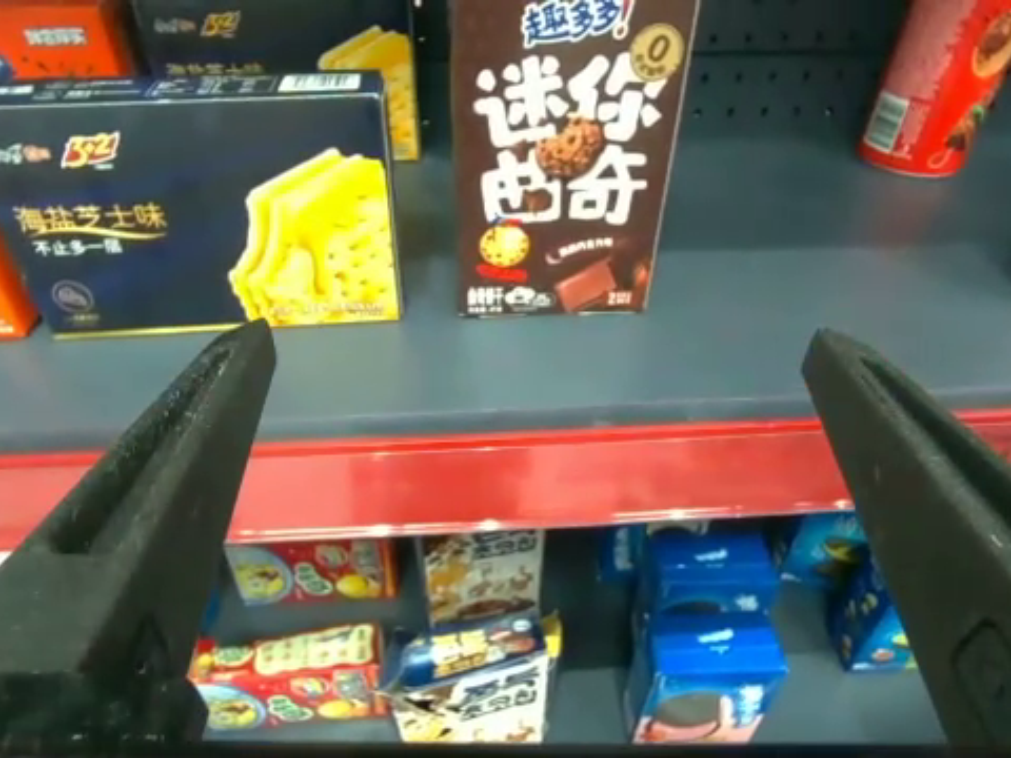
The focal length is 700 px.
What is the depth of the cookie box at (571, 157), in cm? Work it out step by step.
Physical size ~ 8.8 cm
Endpoints: (456, 157), (670, 157)
Size in the image = 670 - 456 = 214 px
Distance from the camera = focal length * physical size / size in the image = 700 * 8.8 / 214 = 28.8 cm
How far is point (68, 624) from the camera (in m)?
0.068
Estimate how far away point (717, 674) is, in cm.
49.0
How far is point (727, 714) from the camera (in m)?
0.525
